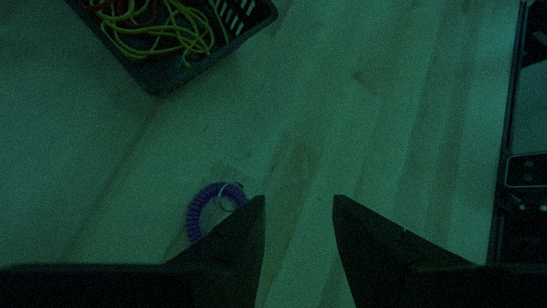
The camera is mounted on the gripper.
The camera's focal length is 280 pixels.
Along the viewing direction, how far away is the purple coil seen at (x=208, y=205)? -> About 21.1cm.
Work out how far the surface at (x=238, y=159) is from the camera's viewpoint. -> About 22.6cm.
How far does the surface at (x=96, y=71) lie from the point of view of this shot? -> About 20.0cm.
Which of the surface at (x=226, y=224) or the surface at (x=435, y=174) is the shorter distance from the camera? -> The surface at (x=226, y=224).
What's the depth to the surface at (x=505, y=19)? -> About 41.7cm.
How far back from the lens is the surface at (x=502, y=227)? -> About 31.9cm.
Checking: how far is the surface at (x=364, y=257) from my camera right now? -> About 7.8cm.
